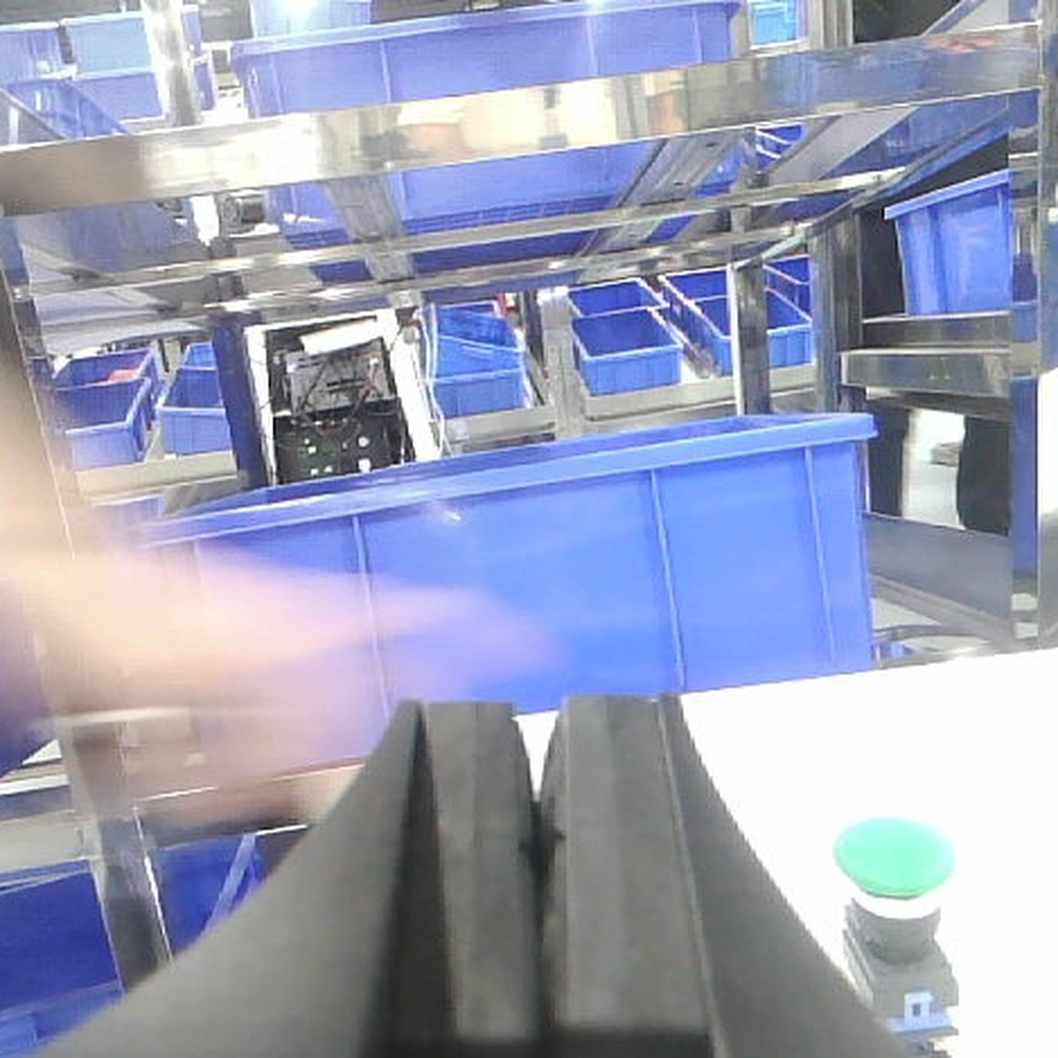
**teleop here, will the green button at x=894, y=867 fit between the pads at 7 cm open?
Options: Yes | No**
Yes

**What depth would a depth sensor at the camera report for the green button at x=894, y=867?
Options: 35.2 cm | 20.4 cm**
35.2 cm

